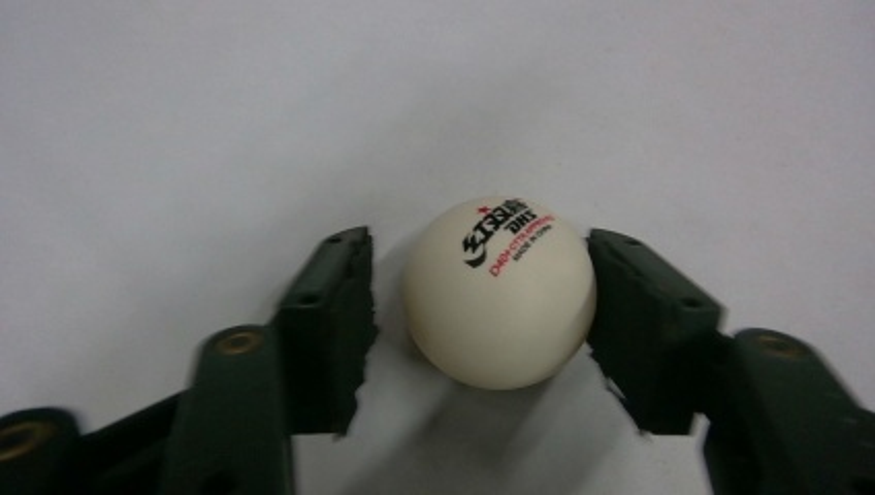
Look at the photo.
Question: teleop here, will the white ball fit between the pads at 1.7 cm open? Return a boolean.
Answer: False

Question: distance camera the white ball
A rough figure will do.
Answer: It's roughly 7 cm from the lens.

